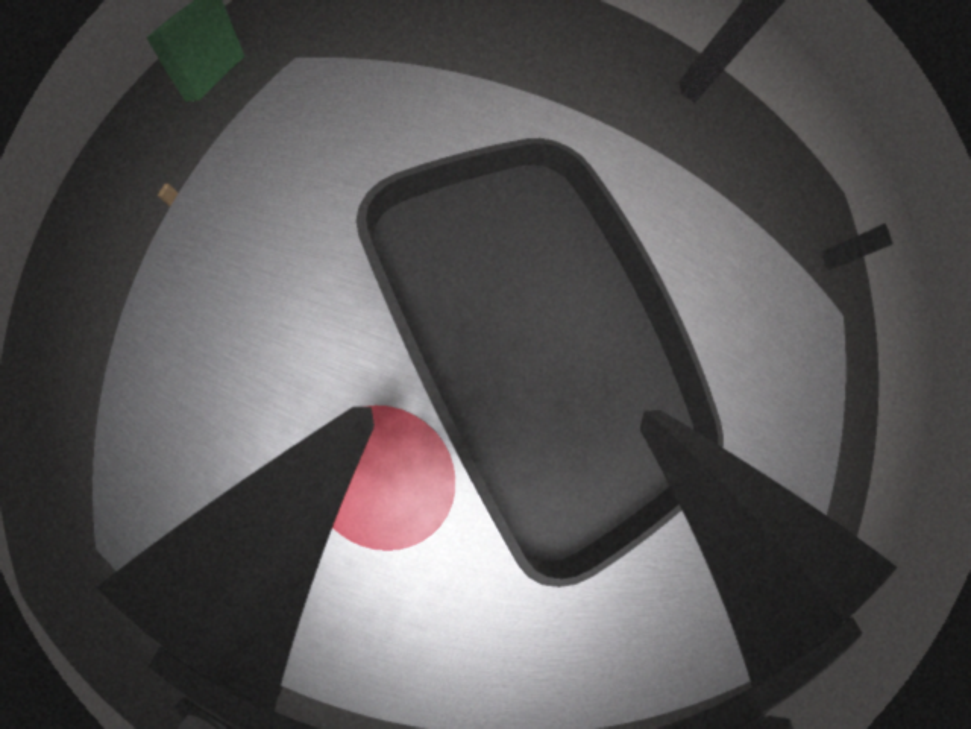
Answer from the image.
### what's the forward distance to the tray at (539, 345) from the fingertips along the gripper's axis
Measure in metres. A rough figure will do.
Approx. 0.08 m.

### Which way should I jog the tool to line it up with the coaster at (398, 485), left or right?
Left.

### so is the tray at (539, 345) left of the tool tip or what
Nope.

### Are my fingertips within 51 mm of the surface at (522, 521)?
Nope.

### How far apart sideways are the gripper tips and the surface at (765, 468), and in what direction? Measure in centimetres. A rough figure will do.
Right 25 cm.

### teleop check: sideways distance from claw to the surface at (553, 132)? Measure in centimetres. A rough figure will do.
Right 5 cm.

